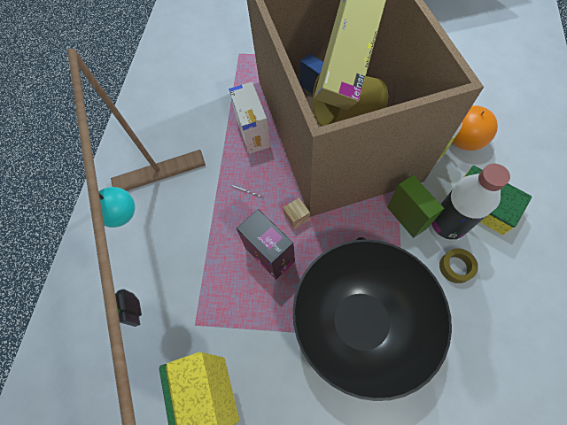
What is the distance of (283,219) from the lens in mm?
592

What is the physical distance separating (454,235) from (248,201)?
1.054 ft

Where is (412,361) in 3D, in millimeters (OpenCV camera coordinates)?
(166, 192, 470)

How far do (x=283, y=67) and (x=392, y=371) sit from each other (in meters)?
0.403

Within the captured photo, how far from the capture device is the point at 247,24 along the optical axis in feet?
2.545

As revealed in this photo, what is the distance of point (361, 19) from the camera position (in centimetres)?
44.4

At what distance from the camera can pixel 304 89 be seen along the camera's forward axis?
2.274 feet

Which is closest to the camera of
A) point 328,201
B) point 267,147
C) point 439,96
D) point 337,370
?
point 439,96

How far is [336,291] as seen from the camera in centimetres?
53.4

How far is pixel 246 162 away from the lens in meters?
0.639

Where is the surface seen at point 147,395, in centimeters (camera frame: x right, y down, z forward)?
(-18.5, 24.9, 49.9)

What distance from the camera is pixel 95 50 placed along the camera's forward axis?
1.890 m

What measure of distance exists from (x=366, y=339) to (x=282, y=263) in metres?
0.158

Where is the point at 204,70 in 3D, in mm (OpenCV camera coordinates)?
(-158, -283, 730)

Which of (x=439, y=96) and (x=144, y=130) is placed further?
(x=144, y=130)

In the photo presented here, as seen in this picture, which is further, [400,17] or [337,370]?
[400,17]

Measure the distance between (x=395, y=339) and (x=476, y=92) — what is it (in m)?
0.329

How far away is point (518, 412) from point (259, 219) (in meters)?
0.417

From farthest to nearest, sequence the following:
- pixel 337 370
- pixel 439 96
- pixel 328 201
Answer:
pixel 328 201 > pixel 337 370 > pixel 439 96

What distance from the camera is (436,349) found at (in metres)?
0.452

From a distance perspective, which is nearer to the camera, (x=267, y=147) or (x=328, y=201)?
(x=328, y=201)

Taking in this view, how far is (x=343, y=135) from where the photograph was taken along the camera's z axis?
0.405 meters

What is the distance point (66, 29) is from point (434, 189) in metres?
2.173
